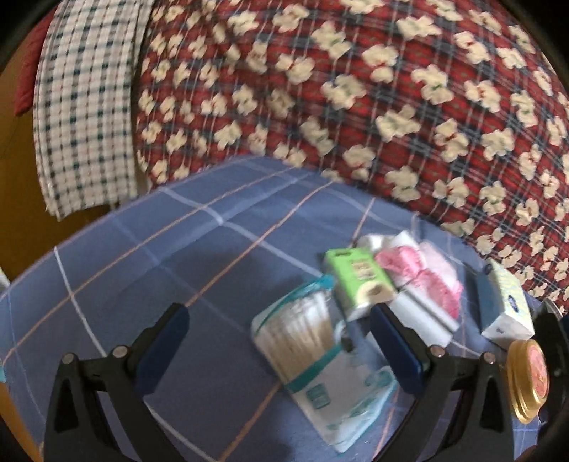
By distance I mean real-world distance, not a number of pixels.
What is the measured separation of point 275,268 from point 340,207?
177 millimetres

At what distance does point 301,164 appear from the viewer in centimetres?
46.0

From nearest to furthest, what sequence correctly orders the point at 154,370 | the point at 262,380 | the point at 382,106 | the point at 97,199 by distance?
1. the point at 154,370
2. the point at 262,380
3. the point at 382,106
4. the point at 97,199

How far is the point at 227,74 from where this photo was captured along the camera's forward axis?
1.330 ft

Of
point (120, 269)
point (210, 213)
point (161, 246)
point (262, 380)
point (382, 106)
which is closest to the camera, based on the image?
point (262, 380)

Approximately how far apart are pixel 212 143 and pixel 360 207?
0.421m

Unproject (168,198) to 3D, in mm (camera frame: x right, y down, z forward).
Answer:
(-153, -63, 271)

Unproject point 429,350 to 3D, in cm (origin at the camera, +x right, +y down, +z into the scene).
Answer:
(6.0, 4.3, 6.3)

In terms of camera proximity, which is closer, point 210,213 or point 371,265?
point 371,265

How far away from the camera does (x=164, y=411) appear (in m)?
0.092

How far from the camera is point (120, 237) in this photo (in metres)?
0.195

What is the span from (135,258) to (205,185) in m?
0.173

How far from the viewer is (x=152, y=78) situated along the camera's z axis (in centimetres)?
44.9

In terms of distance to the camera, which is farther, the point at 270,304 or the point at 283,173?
the point at 283,173

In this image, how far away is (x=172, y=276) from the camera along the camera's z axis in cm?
17.7

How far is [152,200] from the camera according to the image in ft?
0.856

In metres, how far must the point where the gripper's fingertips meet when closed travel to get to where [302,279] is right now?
0.077

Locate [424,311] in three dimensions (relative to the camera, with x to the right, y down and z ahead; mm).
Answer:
(101, 47, 121)

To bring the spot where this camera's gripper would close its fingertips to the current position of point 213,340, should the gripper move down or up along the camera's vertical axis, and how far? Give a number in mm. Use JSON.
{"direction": "down", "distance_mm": 36}

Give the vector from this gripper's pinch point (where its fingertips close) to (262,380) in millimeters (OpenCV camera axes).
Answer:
(-10, 58, -5)

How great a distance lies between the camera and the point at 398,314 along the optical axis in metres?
0.129

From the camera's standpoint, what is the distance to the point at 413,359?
2.42 inches

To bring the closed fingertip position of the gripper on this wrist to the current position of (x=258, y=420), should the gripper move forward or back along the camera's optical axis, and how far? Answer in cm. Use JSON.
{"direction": "back", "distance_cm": 2.8}

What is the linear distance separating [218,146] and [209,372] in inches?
21.43

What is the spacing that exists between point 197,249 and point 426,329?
212mm

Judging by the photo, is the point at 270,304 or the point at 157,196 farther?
the point at 157,196

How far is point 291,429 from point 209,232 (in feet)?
0.665
